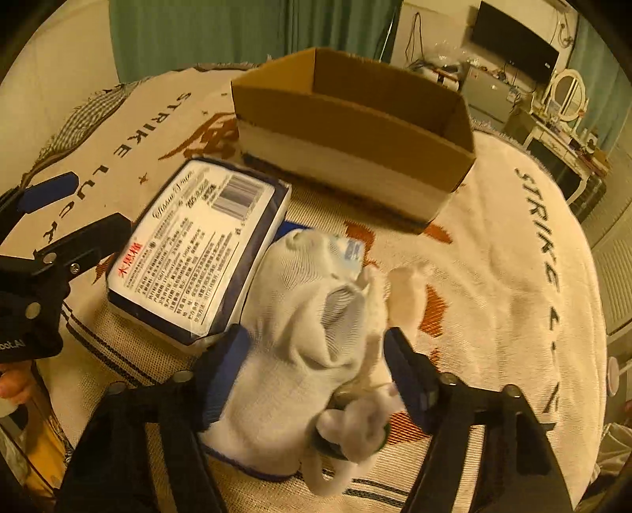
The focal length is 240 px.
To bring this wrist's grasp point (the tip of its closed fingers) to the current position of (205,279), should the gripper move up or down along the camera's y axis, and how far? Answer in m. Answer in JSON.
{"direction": "up", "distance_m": 0.030}

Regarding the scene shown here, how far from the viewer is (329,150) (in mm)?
189

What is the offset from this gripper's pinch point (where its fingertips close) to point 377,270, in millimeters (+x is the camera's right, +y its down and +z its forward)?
(37, -33, 19)

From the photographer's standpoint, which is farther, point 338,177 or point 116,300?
point 338,177

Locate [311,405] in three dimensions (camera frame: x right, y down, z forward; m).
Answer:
(-0.002, 0.061, 0.093)

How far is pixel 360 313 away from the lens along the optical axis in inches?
4.38

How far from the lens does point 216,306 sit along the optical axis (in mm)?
109

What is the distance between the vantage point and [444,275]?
0.205 m

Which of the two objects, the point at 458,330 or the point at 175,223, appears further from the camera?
the point at 458,330

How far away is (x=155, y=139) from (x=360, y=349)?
0.445 m

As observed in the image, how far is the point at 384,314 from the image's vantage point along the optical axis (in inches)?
5.21

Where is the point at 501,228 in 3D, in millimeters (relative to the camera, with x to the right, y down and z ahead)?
(227, -45, 232)

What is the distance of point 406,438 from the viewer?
0.422ft

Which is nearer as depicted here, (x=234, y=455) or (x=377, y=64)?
(x=234, y=455)

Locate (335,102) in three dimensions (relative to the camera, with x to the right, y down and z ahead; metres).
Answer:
(0.015, -0.119, 0.150)

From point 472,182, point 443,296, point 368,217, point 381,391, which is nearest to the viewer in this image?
point 381,391

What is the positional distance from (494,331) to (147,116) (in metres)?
0.684

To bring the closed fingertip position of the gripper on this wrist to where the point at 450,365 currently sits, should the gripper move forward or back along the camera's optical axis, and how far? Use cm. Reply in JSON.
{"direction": "forward", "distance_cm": 2.7}

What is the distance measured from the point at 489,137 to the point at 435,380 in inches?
20.32

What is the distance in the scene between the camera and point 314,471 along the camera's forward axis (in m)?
0.091

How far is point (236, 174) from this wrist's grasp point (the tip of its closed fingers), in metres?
0.108

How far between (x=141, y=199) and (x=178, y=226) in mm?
206

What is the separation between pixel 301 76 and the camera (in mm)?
254

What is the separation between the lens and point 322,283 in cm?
11.3

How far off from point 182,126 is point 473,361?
50.6 cm

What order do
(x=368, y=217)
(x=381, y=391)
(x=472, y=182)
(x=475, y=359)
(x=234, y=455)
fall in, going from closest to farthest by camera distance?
(x=234, y=455) < (x=381, y=391) < (x=475, y=359) < (x=368, y=217) < (x=472, y=182)

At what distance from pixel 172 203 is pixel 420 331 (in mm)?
192
